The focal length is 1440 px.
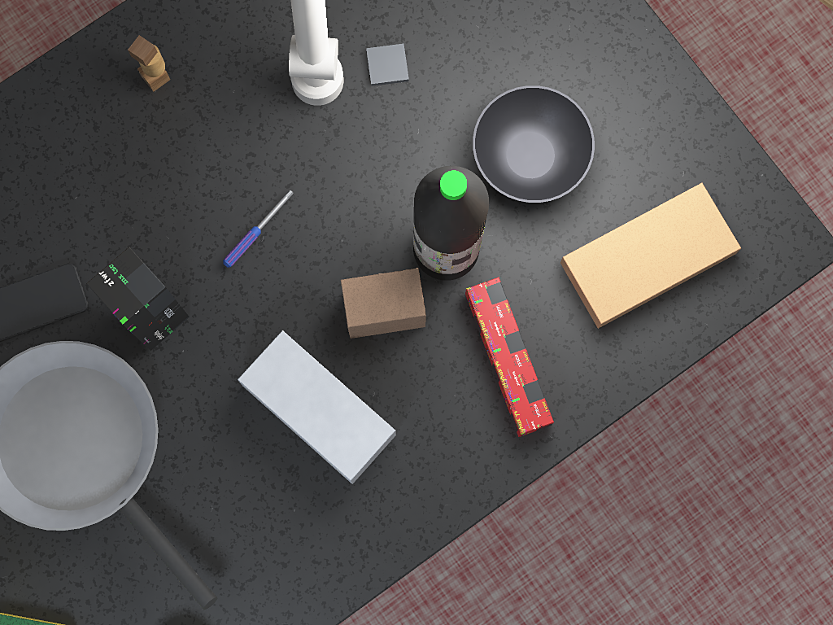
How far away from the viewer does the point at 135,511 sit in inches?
70.91

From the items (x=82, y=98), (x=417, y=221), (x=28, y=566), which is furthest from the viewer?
(x=82, y=98)

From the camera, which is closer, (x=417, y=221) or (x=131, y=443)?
(x=417, y=221)

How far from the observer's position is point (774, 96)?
2.694 meters

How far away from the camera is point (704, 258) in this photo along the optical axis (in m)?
1.879

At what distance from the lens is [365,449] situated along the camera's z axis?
1.803m

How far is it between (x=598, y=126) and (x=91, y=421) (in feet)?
2.545

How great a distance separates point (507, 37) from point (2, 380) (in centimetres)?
81.0

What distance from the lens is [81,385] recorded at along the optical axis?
1.874m

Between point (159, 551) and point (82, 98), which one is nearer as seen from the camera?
point (159, 551)

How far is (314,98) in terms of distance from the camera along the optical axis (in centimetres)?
192.1

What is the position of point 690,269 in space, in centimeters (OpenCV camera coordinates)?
(35.6, -5.5, 187.6)

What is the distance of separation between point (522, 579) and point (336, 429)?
83.6cm

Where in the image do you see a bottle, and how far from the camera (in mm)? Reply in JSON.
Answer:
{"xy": [449, 221], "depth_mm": 1656}

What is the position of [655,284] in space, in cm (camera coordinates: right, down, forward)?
(31.0, -3.6, 187.2)

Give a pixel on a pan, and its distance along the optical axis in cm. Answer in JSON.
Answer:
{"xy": [80, 445], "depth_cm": 185.9}

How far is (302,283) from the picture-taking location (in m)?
1.905

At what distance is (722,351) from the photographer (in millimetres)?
2603

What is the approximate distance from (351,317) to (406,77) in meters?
0.358
